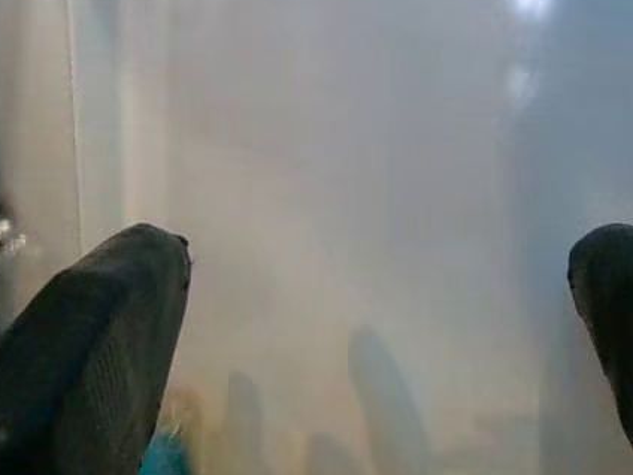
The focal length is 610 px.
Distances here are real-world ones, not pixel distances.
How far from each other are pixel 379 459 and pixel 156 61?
0.202m

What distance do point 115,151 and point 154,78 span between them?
0.060m

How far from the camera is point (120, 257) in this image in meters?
0.082

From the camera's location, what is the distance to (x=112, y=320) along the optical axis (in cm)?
6.9

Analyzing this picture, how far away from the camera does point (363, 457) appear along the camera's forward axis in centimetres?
22.0

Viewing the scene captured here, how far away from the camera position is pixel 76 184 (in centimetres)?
39.6

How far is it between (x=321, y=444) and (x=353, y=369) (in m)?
0.043

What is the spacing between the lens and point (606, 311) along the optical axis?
0.286 ft

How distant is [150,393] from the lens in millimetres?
84

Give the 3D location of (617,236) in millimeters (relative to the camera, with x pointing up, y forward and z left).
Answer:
(0, 91, -46)

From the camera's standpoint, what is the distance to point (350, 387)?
21.7cm

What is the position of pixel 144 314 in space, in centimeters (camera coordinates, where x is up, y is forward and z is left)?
(-1.0, 7.8, 2.2)

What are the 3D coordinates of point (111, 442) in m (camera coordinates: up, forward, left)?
(-0.023, 0.071, 0.023)

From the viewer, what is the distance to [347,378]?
8.56 inches

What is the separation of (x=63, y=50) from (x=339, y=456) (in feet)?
0.933

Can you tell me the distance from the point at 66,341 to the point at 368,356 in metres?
0.150

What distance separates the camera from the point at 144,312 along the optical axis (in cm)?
7.8
